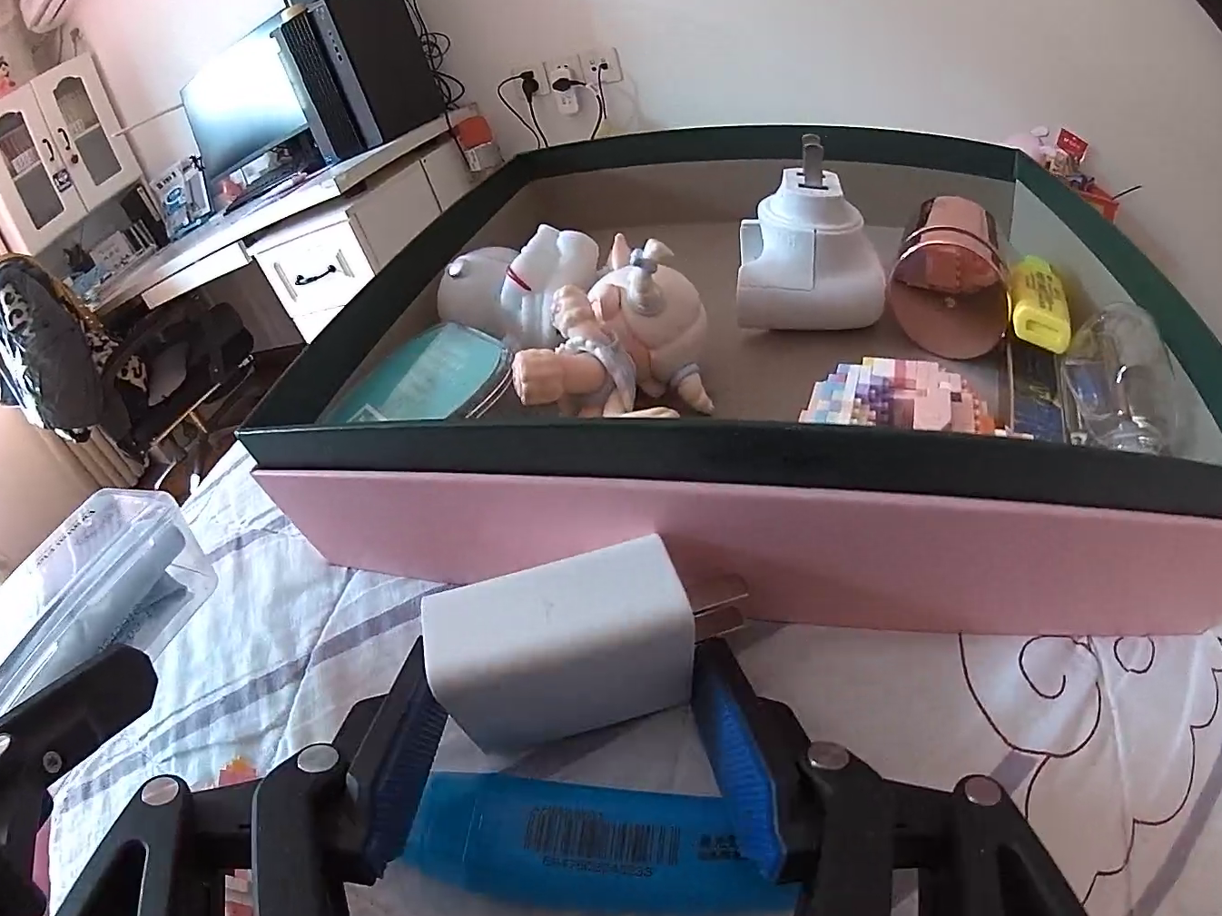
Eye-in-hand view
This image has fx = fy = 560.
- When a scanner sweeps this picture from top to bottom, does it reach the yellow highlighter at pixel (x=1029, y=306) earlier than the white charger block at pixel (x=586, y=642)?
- yes
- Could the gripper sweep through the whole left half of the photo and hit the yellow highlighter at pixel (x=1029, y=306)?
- no
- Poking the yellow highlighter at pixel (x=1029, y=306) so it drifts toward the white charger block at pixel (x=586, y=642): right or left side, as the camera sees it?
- right
